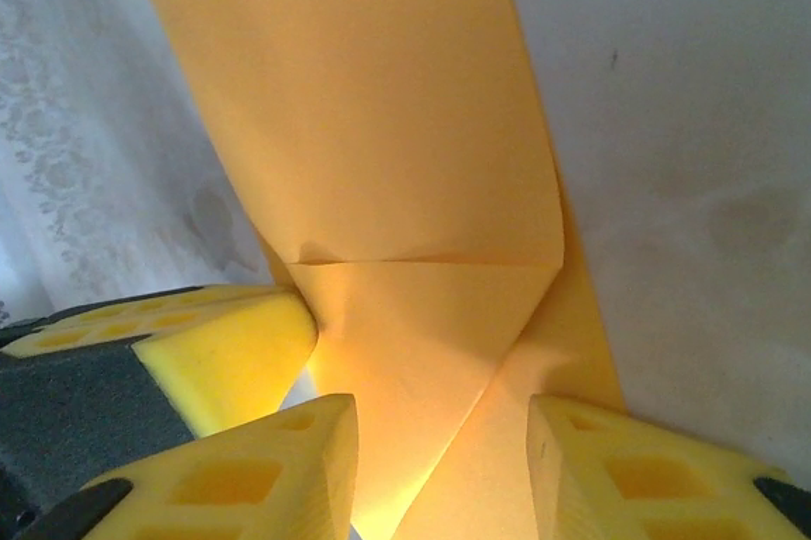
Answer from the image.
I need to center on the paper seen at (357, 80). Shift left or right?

left

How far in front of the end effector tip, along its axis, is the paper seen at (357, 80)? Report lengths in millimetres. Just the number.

28

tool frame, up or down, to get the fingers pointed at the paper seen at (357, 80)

up

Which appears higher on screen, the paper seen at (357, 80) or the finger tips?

the paper seen at (357, 80)

